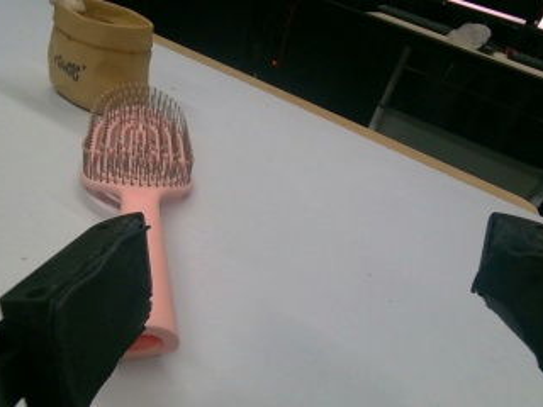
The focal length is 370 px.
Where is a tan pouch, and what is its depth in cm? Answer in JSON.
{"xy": [102, 38], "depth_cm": 28.2}
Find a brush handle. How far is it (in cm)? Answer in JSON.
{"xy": [156, 343], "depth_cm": 14.8}
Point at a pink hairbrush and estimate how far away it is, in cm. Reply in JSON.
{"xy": [136, 143], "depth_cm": 25.8}
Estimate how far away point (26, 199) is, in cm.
21.4
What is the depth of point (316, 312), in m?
0.204
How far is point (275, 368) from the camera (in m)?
0.170
